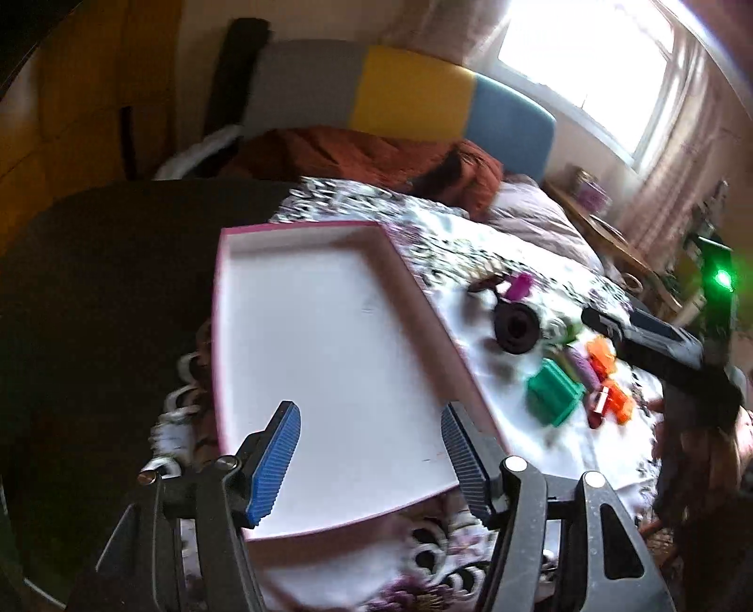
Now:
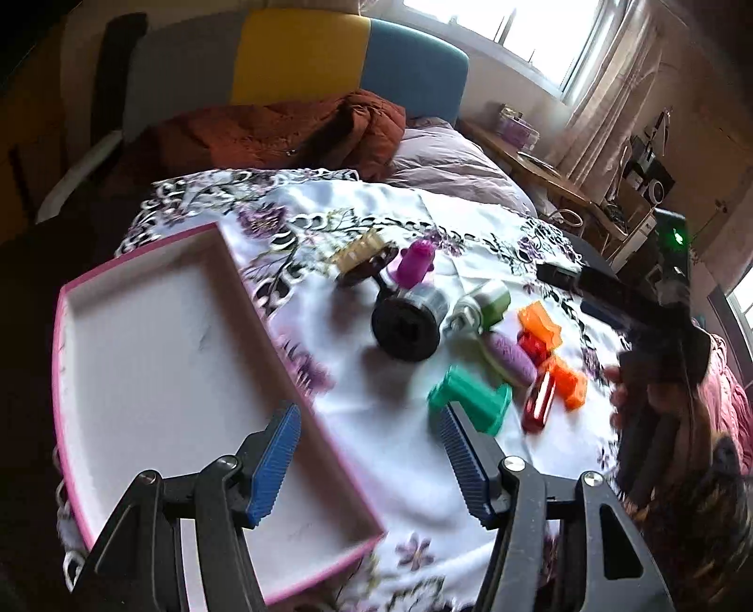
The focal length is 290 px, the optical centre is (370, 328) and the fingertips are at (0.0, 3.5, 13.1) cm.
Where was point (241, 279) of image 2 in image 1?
[407, 266]
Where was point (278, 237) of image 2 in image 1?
[418, 247]
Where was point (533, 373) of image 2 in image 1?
[597, 383]
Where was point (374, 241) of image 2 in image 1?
[490, 266]
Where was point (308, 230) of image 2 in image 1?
[440, 248]
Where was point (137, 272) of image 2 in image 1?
[301, 241]
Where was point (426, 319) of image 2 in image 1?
[533, 319]
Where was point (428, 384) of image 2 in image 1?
[527, 372]
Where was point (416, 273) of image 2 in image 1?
[518, 296]
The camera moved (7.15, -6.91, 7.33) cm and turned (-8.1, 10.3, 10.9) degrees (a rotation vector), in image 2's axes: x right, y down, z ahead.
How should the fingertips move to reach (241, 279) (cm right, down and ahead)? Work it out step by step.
Match in image 1: (407, 266)
Lens distortion: too large to triangulate
Depth ≈ 21.6 cm
Right of the camera ≈ -10.4 cm
Down from the camera ≈ -4.0 cm
From the fingertips = (right, down, depth) - fingertips = (-10.4, -4.0, 21.6) - (0.0, 3.5, 13.1) = (-10.4, -7.5, 8.5) cm
Is that point where the fingertips would close? no
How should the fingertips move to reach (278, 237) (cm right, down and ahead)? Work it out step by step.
Match in image 1: (418, 247)
Lens distortion: too large to triangulate
Depth ≈ 29.5 cm
Right of the camera ≈ -10.0 cm
Down from the camera ≈ -10.0 cm
From the fingertips = (right, down, depth) - fingertips = (-10.0, -10.0, 29.5) - (0.0, 3.5, 13.1) = (-10.0, -13.5, 16.4) cm
Is that point where the fingertips would close? no
